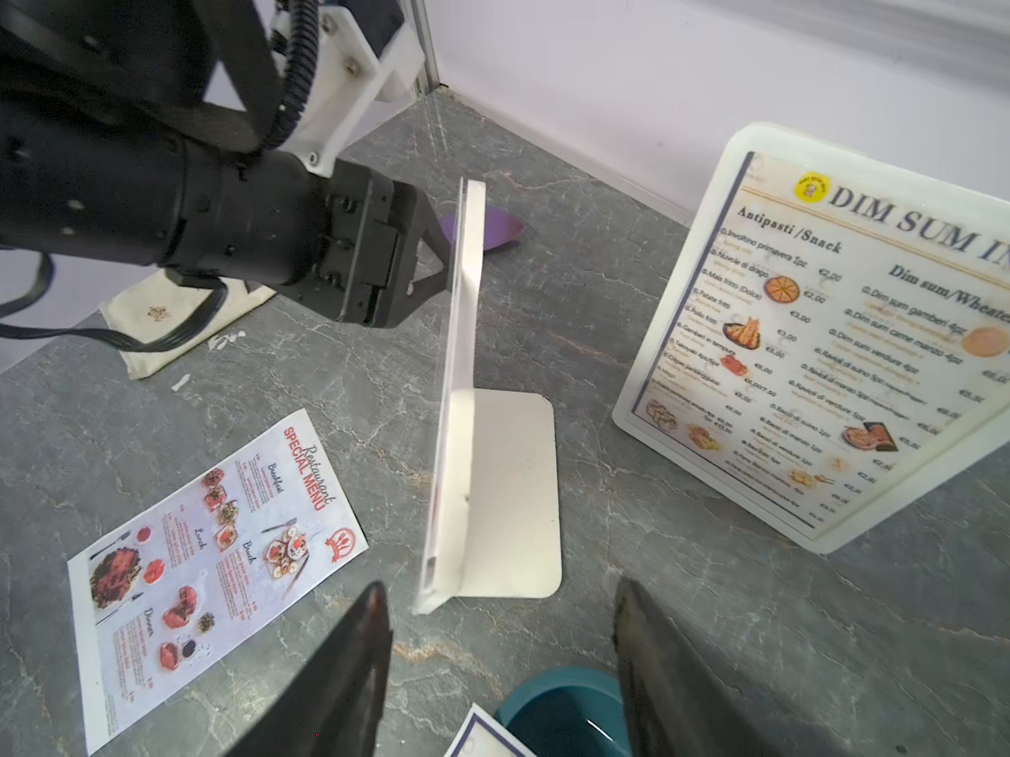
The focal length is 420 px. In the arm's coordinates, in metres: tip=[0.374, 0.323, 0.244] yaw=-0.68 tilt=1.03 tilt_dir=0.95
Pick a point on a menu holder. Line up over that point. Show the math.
Menu holder: at (876, 324)
Going straight down, the gripper lands at: (531, 642)
Gap right in the image: about 0.175 m
Gap up in the image: about 0.119 m
Image right, in the arm's axes = (cos(yaw), sin(yaw)) = (cos(-0.68), sin(-0.68)) = (0.778, -0.629)
Image up, in the arm's axes = (-sin(yaw), cos(yaw)) = (0.629, 0.778)
Move = gap right * image right + gap up * image up = 0.175 * (0.778, -0.629) + 0.119 * (0.629, 0.778) = (0.211, -0.017) m
Goal = tip + move = (0.374, 0.323) + (0.211, -0.017) = (0.585, 0.306) m
Distance to move = sqrt(0.211^2 + (-0.017)^2) = 0.212 m
Lined up already (within 0.02 m)? 0.212 >= 0.02, so no
